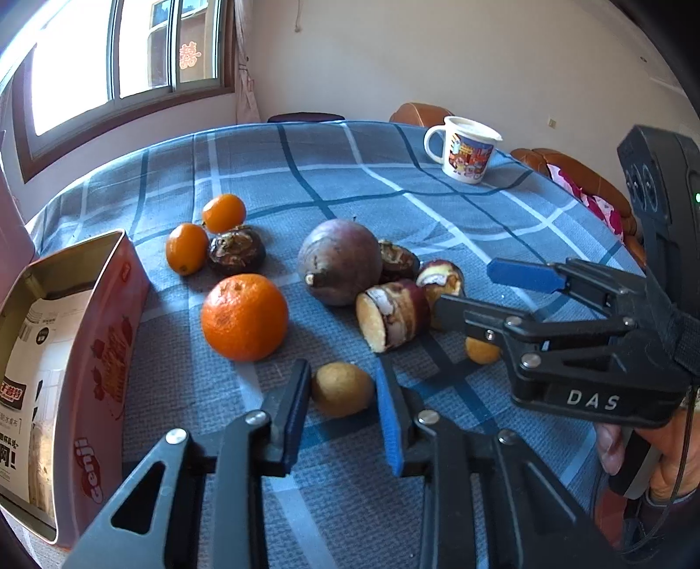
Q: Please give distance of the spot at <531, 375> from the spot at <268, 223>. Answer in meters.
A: Roughly 0.228 m in a straight line.
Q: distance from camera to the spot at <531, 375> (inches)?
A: The camera is 2.8 in from the spot at <531, 375>.
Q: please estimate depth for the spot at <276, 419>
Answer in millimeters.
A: Roughly 78 mm from the viewpoint.
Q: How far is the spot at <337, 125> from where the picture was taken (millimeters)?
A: Looks like 362 mm.
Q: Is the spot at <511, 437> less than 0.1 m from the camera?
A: yes
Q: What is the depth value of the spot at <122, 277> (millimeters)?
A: 128 mm from the camera.
